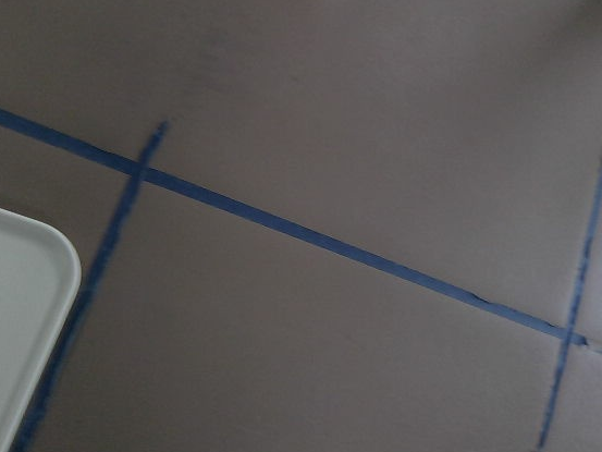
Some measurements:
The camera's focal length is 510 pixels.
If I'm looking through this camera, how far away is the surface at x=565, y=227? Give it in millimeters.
The depth is 470 mm.

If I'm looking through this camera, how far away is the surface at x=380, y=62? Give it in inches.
Close to 16.4 in.

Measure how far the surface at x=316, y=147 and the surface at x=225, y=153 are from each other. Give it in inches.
That's roughly 2.8 in.

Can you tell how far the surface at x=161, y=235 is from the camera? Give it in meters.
It's roughly 0.345 m from the lens.

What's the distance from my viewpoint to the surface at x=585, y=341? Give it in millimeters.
I'd say 467 mm.

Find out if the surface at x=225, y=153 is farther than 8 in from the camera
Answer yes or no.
yes

